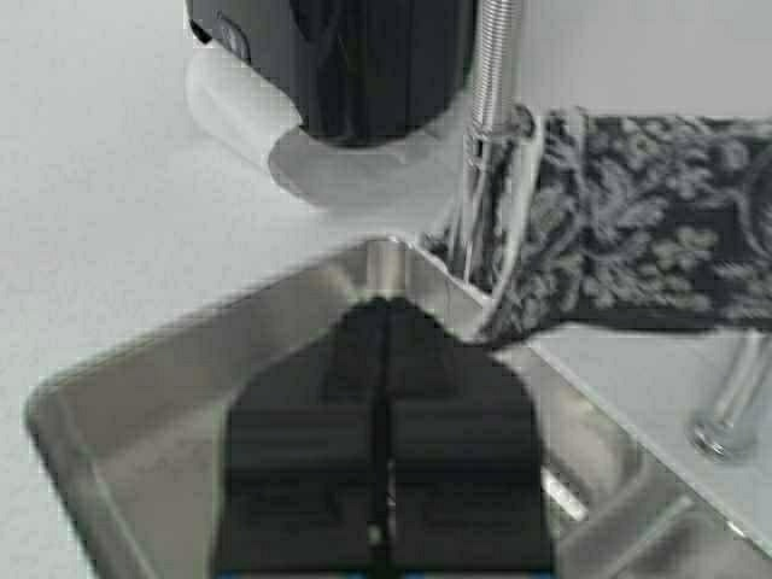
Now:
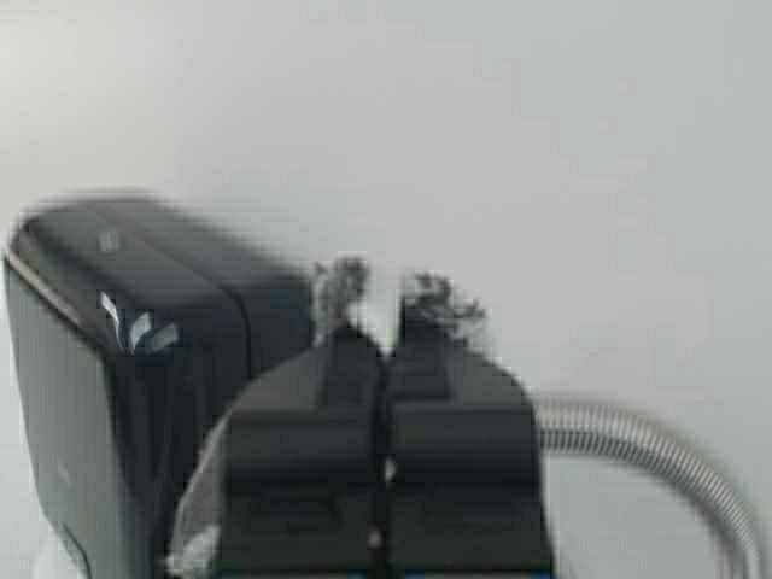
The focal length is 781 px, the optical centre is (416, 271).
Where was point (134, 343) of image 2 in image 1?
out of view
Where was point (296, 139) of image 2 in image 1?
out of view
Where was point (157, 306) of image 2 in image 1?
out of view
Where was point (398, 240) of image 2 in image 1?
out of view
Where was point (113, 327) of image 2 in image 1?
out of view
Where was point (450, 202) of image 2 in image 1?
out of view
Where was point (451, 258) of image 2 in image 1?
out of view
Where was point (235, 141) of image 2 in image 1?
out of view
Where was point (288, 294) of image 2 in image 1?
out of view
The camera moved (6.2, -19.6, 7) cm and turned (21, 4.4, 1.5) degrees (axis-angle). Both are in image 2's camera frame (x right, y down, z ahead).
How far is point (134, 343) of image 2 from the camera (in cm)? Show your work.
In image 1: out of view, so can't triangulate
Estimated depth ≈ 49.9 cm
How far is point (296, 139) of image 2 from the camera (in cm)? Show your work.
In image 1: out of view, so can't triangulate
Estimated depth ≈ 58.4 cm
